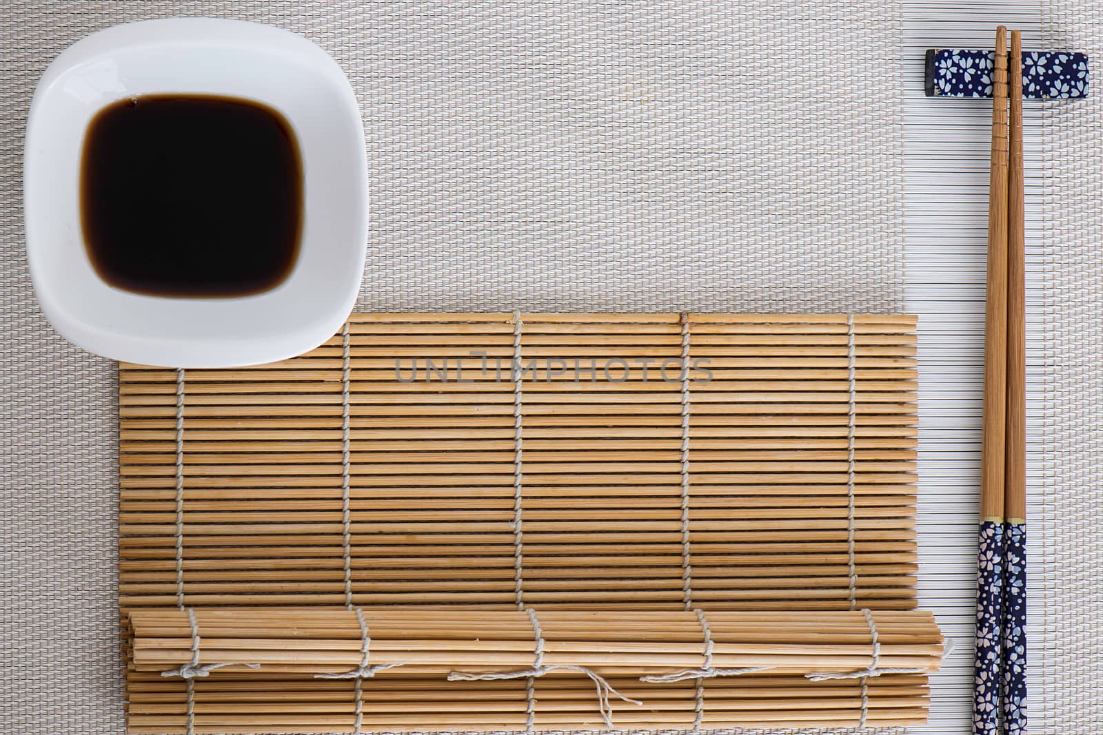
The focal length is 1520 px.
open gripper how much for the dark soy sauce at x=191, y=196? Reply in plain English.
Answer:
Around 65 mm across.
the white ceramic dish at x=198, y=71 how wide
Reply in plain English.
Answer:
100 mm or so.
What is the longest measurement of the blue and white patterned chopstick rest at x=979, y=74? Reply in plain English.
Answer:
52 mm.
